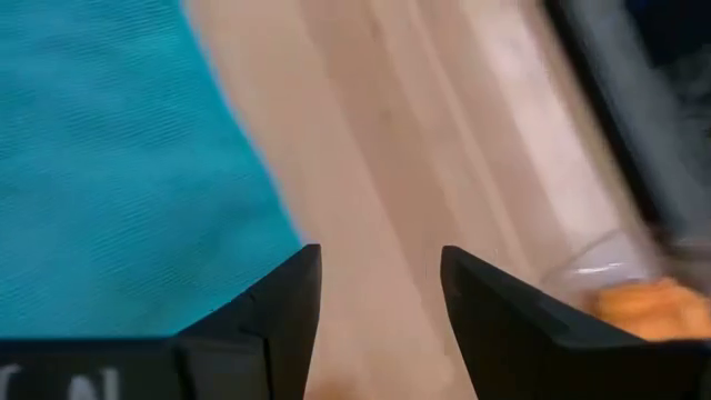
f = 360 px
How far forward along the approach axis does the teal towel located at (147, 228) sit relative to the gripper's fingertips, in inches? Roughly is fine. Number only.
2
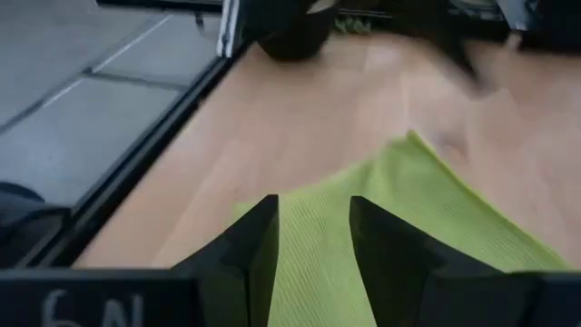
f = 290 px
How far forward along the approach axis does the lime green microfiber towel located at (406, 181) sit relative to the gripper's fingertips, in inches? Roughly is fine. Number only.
4
